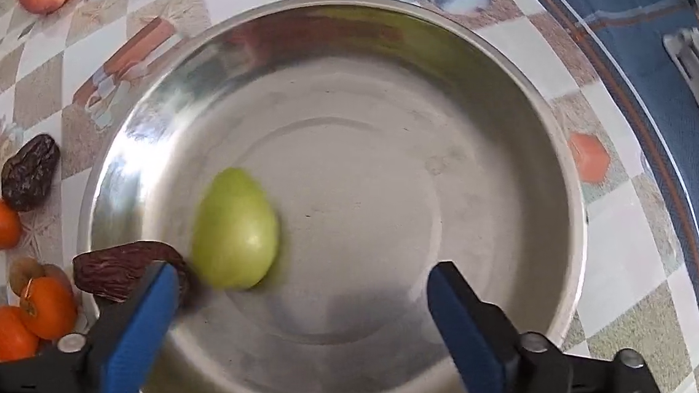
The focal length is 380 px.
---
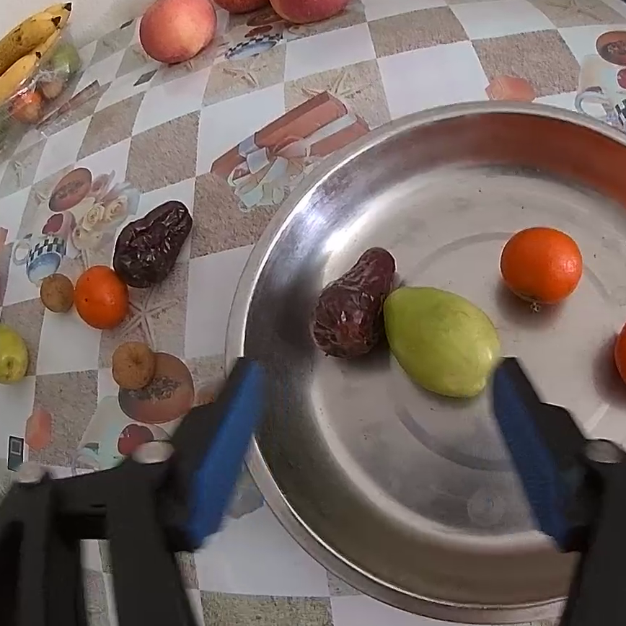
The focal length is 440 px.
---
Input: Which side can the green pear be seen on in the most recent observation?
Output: right
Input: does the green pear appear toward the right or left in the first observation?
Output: left
